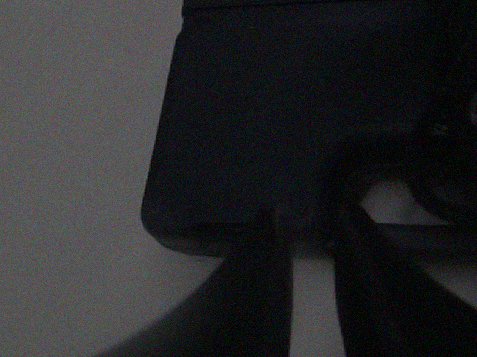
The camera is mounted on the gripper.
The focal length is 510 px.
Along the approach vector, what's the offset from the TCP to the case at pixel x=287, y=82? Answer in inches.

4.5 inches from the fingertips.

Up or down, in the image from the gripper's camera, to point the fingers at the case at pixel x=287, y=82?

It has to go up to point at the case at pixel x=287, y=82.

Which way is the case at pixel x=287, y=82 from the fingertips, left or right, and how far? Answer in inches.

Should be 0.4 inches left.

